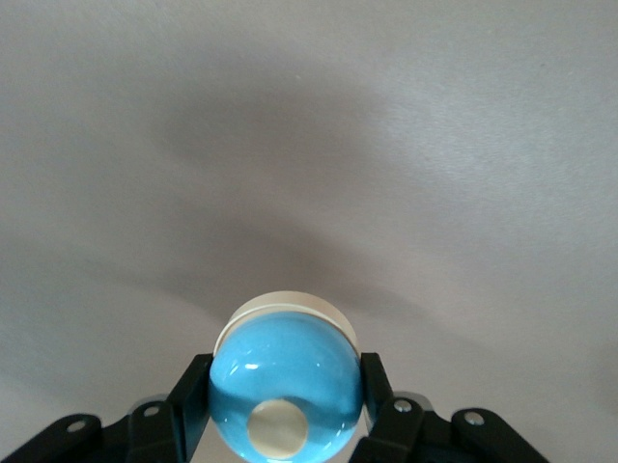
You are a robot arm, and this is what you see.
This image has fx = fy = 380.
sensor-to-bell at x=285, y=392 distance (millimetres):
117
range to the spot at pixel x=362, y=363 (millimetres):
143
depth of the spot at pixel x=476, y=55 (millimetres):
171
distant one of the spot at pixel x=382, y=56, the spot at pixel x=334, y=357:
spot at pixel x=382, y=56
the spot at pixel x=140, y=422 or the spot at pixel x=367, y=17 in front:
spot at pixel x=140, y=422
